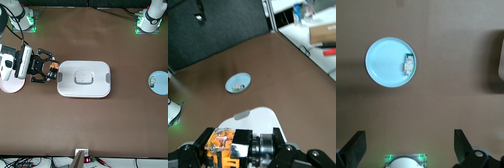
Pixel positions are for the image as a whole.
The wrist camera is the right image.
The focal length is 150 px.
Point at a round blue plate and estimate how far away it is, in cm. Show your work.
Pixel: (384, 66)
Endpoints: (365, 62), (416, 62)
Size in the image = 416 - 365 = 51 px
Physical size: about 18.9 cm
Depth = focal length * physical size / size in the image = 150 * 18.9 / 51 = 55.6 cm
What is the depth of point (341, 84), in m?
0.579
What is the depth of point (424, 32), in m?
0.541
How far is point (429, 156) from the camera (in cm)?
69.4
